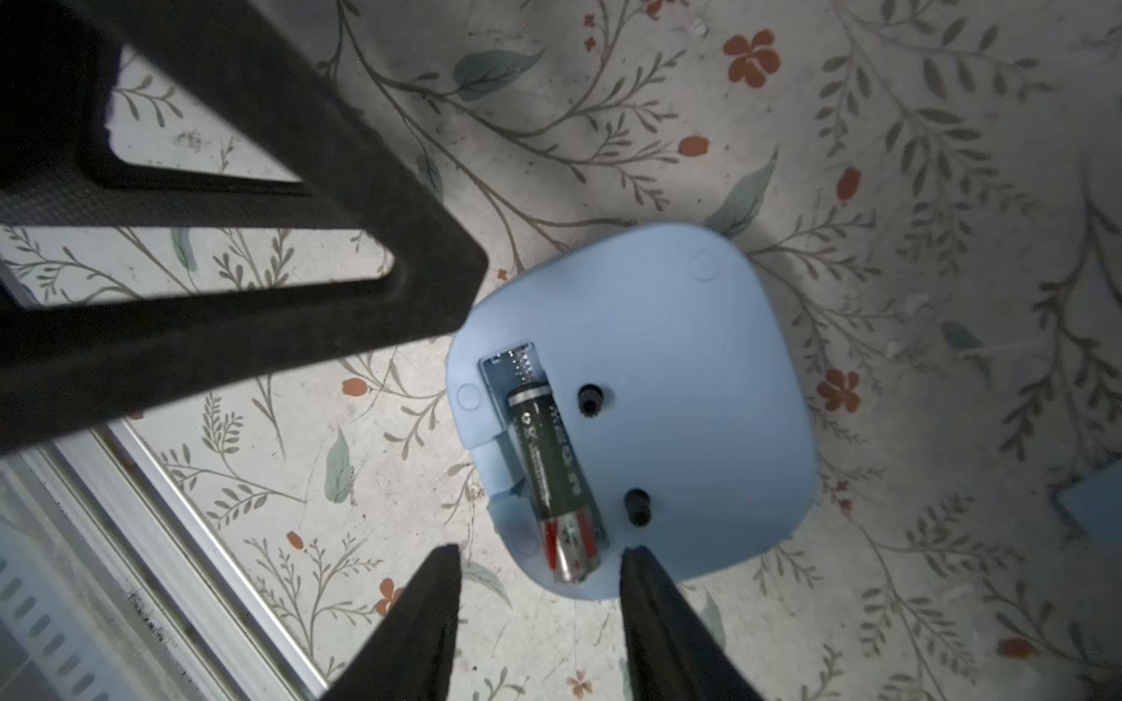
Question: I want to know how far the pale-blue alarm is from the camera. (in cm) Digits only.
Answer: 9.9

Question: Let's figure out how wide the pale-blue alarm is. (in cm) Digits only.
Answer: 8.6

